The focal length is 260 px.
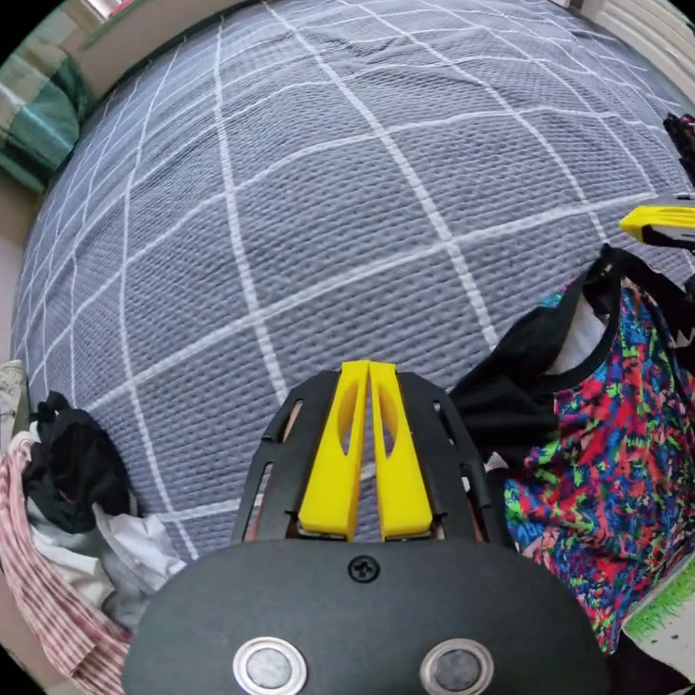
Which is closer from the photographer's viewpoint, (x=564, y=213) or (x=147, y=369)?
(x=564, y=213)

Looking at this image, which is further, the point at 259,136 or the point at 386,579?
the point at 259,136

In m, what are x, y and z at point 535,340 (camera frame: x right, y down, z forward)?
(0.142, -0.007, 0.169)

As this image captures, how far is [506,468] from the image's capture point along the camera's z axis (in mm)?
169

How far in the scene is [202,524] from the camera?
20.4 centimetres

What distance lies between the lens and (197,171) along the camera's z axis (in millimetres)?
258

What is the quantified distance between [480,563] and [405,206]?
0.799 feet

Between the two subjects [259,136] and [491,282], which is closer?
[491,282]

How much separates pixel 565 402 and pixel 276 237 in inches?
11.13

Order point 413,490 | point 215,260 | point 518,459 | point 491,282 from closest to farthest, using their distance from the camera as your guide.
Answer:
point 413,490, point 518,459, point 491,282, point 215,260

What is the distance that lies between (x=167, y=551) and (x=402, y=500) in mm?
302

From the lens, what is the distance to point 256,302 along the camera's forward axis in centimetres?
21.9

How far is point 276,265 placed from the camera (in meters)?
0.221

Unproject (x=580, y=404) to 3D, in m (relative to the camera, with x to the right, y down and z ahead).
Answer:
(0.189, 0.044, 0.158)

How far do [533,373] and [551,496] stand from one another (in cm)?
10.7

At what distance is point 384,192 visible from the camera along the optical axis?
0.215 m

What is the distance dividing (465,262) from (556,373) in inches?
4.67

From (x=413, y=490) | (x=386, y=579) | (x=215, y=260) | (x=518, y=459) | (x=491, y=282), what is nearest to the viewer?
(x=386, y=579)

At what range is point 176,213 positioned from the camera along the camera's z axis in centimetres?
25.4

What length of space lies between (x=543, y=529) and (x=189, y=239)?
1.441 ft

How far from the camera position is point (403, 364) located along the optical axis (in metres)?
0.195

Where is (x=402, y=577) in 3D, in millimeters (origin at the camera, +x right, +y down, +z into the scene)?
(10, 47, 41)

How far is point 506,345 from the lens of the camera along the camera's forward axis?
0.176m
